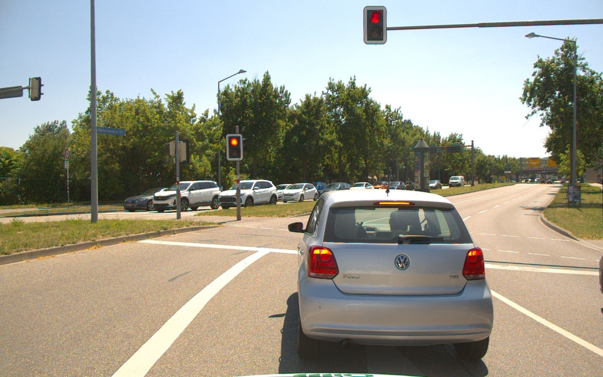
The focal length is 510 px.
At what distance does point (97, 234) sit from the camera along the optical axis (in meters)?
12.6

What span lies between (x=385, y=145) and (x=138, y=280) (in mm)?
65442

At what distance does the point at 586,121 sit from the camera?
104 ft

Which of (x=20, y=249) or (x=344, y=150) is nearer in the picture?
(x=20, y=249)

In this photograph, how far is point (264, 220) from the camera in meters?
20.0

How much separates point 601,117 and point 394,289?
117 ft

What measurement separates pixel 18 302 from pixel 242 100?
3896 centimetres

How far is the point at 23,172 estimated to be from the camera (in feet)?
118

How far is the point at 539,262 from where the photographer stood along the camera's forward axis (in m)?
10.3

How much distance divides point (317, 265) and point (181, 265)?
595 cm

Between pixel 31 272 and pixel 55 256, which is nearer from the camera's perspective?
pixel 31 272

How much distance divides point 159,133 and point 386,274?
36.7 metres

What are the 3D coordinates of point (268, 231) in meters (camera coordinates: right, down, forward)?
(-1.17, 1.38, 15.94)

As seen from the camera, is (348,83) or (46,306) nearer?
(46,306)

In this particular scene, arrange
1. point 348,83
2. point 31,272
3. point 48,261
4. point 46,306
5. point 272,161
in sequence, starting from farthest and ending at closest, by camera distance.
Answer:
1. point 348,83
2. point 272,161
3. point 48,261
4. point 31,272
5. point 46,306

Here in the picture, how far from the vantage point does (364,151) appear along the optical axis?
59600 mm

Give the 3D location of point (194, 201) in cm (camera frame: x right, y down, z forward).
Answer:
(-626, 83, 2836)

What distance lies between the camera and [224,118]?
4312 centimetres

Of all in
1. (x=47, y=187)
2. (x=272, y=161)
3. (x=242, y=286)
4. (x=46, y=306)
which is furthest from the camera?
(x=272, y=161)

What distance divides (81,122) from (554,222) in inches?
1310

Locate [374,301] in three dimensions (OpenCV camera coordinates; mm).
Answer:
(517, 837, 3849)

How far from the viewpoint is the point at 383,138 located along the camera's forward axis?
6358 centimetres

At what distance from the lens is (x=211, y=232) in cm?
1539
